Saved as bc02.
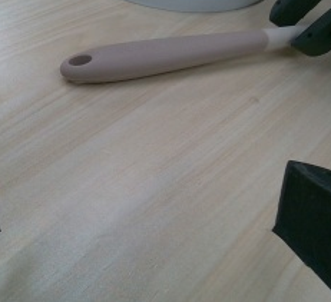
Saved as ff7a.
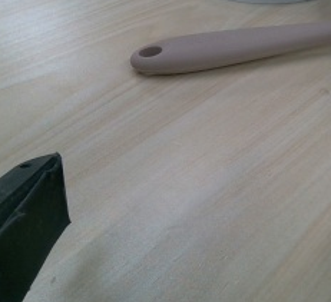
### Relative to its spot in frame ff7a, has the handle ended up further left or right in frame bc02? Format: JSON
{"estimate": "left"}

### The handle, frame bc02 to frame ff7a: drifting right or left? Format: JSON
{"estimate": "right"}

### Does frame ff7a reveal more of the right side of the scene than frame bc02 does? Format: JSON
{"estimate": "no"}

